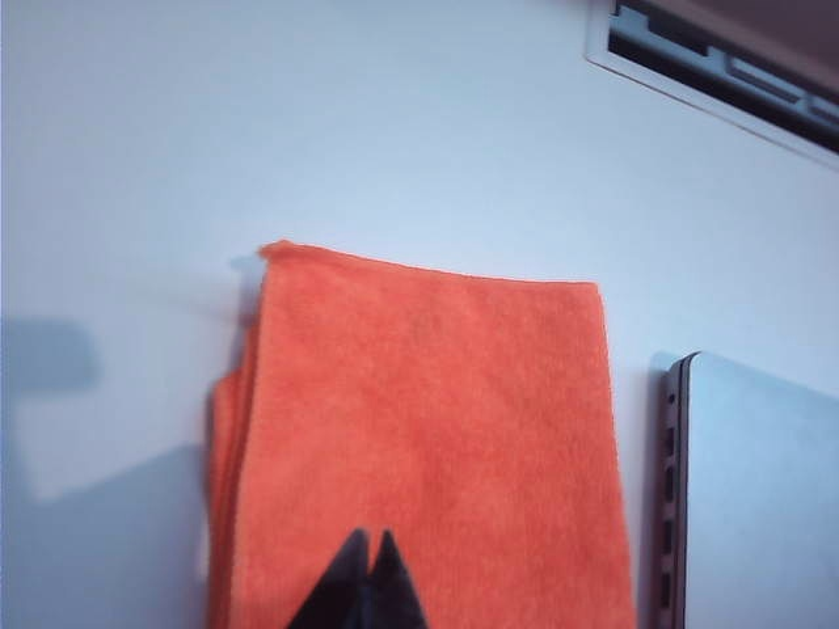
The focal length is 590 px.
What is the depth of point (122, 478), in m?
0.207
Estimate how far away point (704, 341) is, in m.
0.315
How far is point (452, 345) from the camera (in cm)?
24.8
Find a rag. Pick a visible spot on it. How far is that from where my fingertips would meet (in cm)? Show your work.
Where the fingertips would meet: pixel (372, 554), depth ≈ 9.5 cm
Rag: pixel (433, 434), depth ≈ 23.4 cm
Forward = object depth - fingertip depth = 23.4 - 9.5 = 13.9 cm
Right of the fingertips ≈ 1.0 cm
Down from the fingertips ≈ 0.9 cm
Distance = sqrt(forward^2 + right^2 + down^2) = sqrt(13.9^2 + 1.0^2 + 0.9^2) = 14.0 cm
